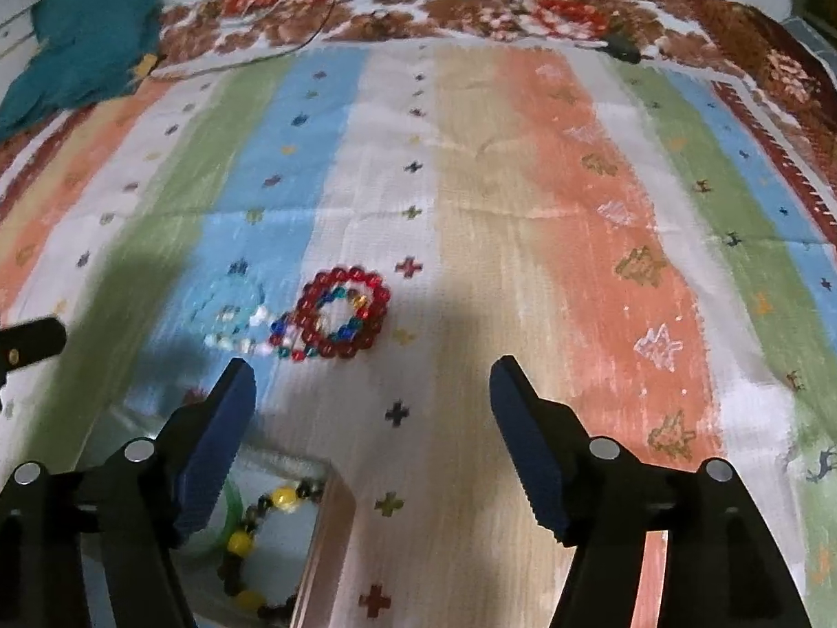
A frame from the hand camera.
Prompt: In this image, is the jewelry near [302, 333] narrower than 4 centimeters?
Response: No

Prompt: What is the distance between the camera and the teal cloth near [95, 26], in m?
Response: Roughly 0.661 meters.

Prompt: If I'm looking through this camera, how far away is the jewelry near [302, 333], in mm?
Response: Somewhere near 286 millimeters.

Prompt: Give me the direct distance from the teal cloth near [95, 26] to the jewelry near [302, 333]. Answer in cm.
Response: About 88.3 centimeters apart.

